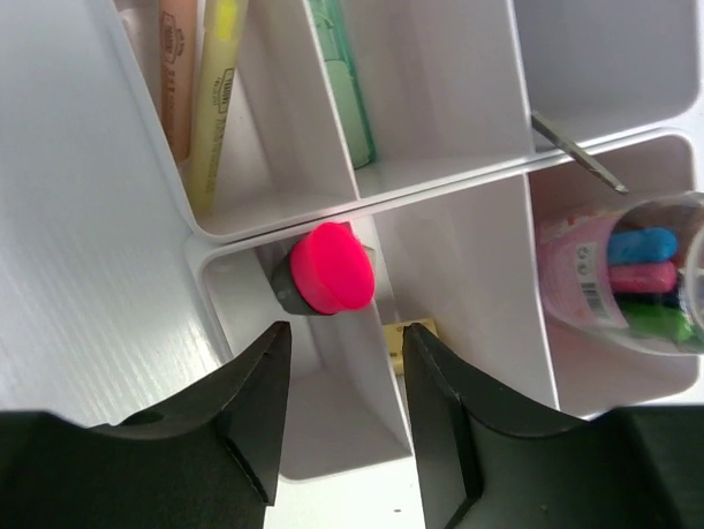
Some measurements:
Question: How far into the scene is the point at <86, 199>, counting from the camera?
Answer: 188 mm

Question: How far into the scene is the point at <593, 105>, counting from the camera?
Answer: 159 mm

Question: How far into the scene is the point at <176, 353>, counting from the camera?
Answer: 213 mm

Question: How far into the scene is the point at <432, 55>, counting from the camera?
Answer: 159 mm

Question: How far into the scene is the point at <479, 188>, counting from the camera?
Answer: 155 mm

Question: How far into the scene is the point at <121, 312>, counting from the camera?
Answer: 201 mm

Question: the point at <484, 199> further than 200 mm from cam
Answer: No

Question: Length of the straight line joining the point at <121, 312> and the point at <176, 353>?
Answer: 31 mm

